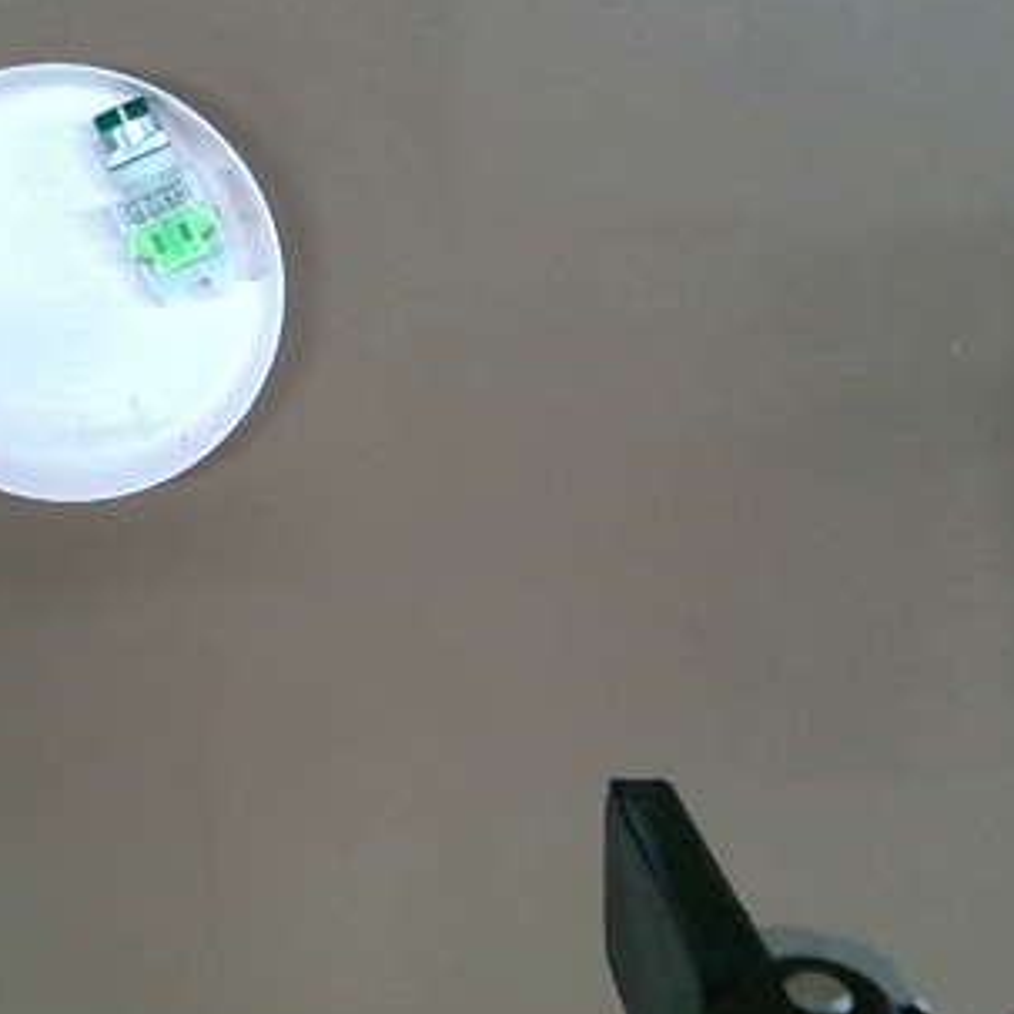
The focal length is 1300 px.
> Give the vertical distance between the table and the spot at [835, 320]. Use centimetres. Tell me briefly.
Its height is 0.0 cm.
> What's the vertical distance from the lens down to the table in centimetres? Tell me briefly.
The camera is at 55.0 cm.
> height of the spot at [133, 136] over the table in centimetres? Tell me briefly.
It's 2.8 cm up.
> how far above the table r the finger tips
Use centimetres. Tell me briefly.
The tips are 40.1 cm up.
